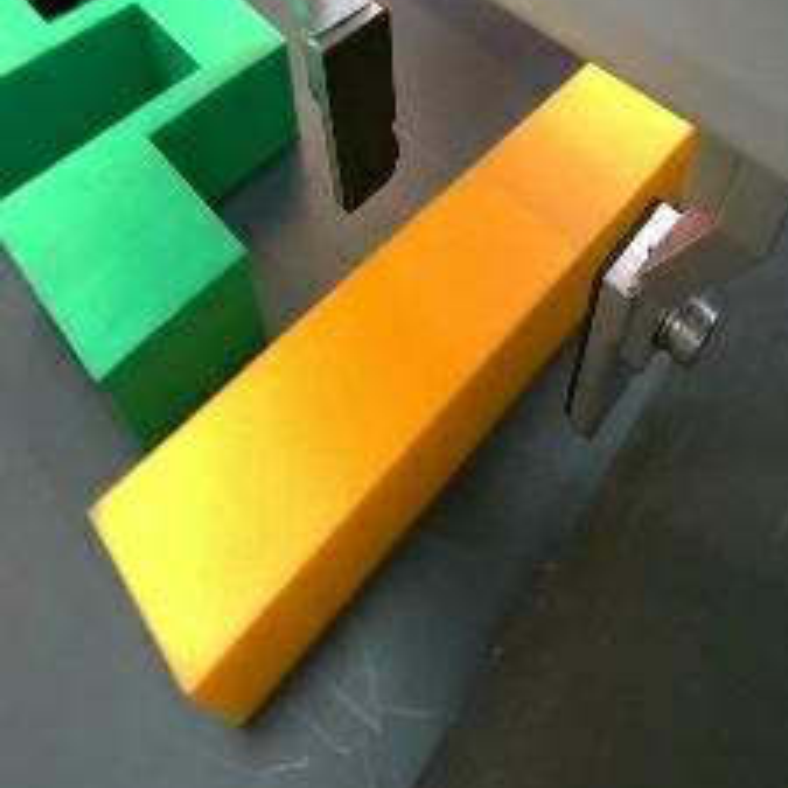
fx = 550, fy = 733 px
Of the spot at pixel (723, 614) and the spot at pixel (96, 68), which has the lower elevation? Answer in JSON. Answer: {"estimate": "spot at pixel (96, 68)"}
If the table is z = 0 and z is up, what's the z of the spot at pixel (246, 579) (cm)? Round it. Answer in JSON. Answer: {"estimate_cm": 4}
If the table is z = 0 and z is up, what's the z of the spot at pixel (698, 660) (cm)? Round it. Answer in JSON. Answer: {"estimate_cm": 4}
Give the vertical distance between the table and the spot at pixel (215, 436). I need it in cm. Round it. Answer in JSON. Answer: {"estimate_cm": 4}
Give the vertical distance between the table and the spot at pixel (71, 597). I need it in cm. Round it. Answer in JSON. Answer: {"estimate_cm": 0}
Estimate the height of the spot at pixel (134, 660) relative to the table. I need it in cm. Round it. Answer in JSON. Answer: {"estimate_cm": 0}
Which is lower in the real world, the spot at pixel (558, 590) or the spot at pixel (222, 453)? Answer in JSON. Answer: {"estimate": "spot at pixel (558, 590)"}
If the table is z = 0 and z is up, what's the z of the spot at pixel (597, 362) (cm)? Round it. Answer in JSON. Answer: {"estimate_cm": 5}
